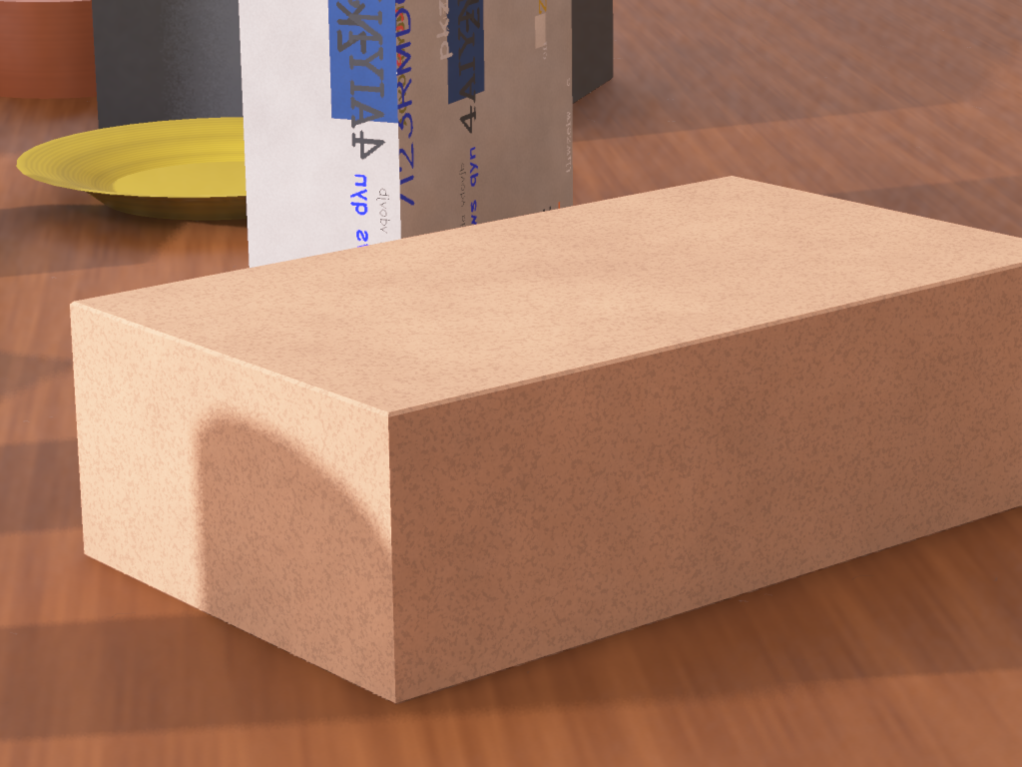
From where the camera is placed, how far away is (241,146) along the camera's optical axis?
4.008 ft

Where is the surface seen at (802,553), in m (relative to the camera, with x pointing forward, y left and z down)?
(0.707, -0.074, 0.043)

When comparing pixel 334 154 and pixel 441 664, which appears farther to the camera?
pixel 334 154

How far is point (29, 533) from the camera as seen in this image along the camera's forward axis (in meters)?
0.750

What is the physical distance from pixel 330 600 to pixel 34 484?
6.92 inches

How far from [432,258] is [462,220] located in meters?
0.228

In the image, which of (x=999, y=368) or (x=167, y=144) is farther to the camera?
(x=167, y=144)

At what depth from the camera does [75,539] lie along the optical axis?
2.444ft

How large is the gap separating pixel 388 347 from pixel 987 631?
0.159 m

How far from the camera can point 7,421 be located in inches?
33.52

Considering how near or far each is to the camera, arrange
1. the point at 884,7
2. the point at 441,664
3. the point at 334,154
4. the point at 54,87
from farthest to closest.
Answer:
the point at 884,7 > the point at 54,87 > the point at 334,154 > the point at 441,664

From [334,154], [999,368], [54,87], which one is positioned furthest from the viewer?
[54,87]

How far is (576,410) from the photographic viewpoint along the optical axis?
64.8 centimetres

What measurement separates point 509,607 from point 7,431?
249 millimetres

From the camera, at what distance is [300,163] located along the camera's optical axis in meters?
0.947

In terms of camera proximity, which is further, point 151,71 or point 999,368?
point 151,71

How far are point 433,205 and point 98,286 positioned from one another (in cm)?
13.9

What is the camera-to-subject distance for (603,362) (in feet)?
2.136

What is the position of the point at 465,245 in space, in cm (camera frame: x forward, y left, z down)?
(76.8, 1.2, -3.8)

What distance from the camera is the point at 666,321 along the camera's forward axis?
68.6 centimetres

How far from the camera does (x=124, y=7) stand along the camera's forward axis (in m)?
1.288

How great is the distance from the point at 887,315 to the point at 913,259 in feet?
0.133

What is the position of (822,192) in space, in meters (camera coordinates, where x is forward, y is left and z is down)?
(1.155, -0.129, -0.079)
